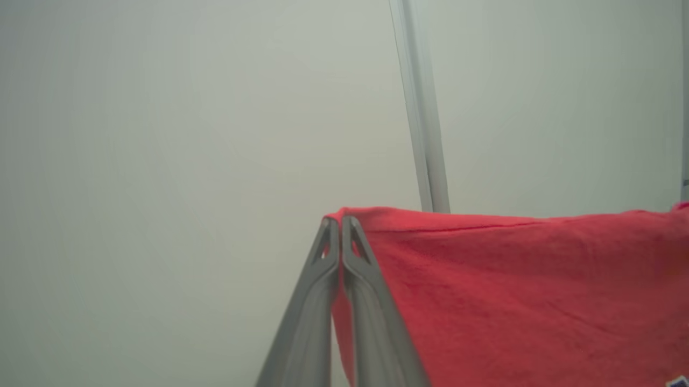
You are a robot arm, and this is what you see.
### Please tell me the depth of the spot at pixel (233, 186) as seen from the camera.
Approximately 46.3 cm

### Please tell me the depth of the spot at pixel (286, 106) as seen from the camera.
Approximately 48.6 cm

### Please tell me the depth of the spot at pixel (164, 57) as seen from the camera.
Approximately 41.1 cm

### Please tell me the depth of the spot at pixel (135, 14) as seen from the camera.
Approximately 38.3 cm

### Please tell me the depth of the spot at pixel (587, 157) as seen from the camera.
Approximately 63.6 cm

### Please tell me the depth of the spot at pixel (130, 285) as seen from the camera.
Approximately 41.6 cm

